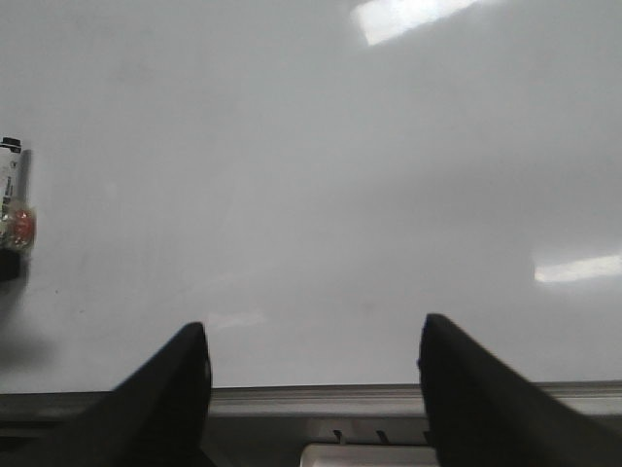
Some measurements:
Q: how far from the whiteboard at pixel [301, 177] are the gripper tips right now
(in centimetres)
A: 21.7 centimetres
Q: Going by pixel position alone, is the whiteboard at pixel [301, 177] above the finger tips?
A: yes
